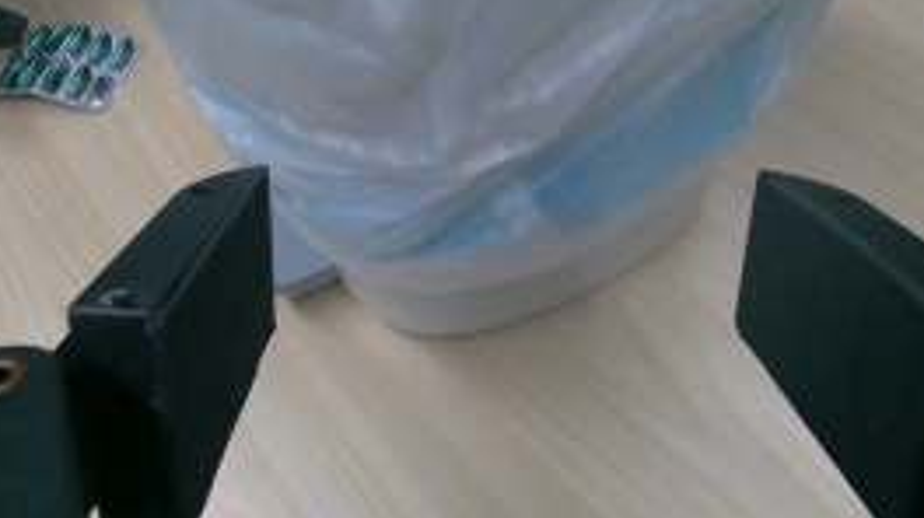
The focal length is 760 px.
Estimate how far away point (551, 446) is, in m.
0.29
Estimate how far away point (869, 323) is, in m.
0.08
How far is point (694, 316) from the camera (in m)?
0.32
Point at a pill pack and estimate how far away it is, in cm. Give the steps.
Pixel: (71, 64)
Edges: (5, 59), (130, 73)
Apparent span = √((130 − 5)² + (73 − 59)²) = 126 px
True span ≈ 7.5 cm
Distance from the camera = focal length × true span ÷ apparent span = 760 × 7.5 ÷ 126 = 45.2 cm
